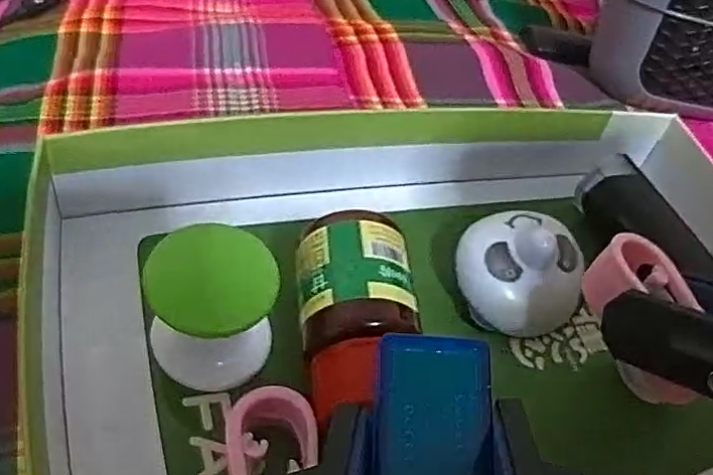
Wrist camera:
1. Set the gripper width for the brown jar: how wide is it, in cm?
2.9 cm.
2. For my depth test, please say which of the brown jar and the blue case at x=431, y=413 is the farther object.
The brown jar.
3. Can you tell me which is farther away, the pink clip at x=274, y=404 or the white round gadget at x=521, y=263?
The white round gadget.
